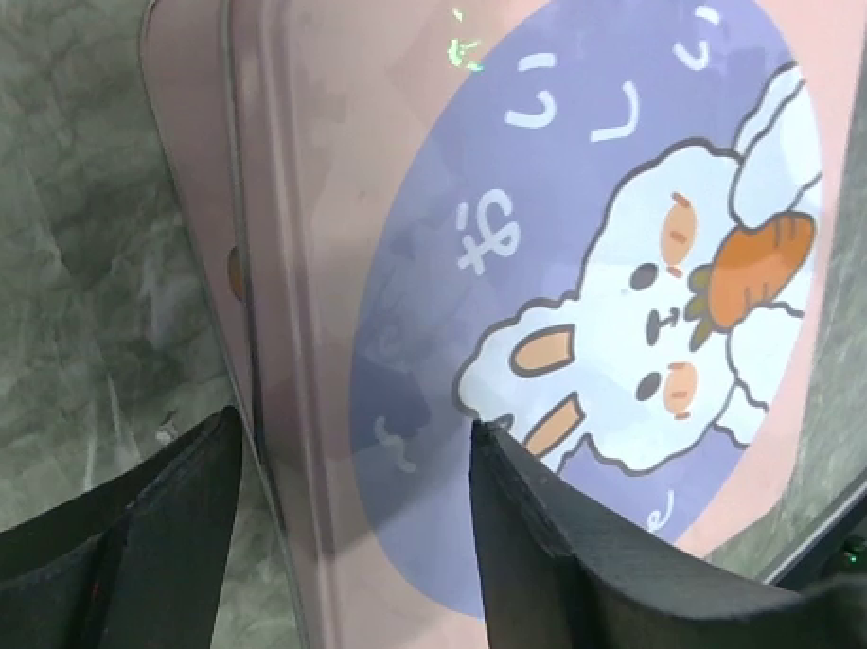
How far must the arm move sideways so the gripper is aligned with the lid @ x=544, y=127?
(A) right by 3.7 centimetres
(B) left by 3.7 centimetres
(A)
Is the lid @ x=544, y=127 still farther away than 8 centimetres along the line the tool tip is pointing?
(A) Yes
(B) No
(B)
